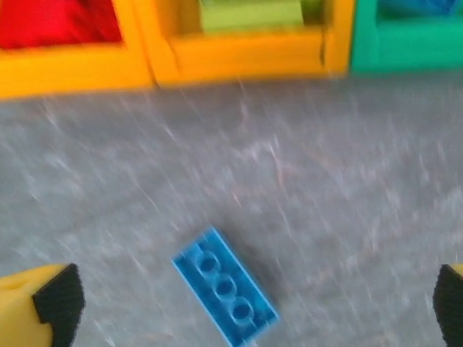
> Am I to the right of the single blue brick at pixel (226,289), meaning I should slide left? (Y/N)
Y
> Relative to the gripper, how far over to the left or right is the green bin at pixel (451,49) (metres)? Use a full sentence.
The side offset from the fingertips to the green bin at pixel (451,49) works out to 0.116 m to the right.
> In this wrist-cam shot, should you move up or down to point straight at the single blue brick at pixel (226,289)? Use a full sentence.
For the jaws to point directly at the single blue brick at pixel (226,289), the camera frame direction is down.
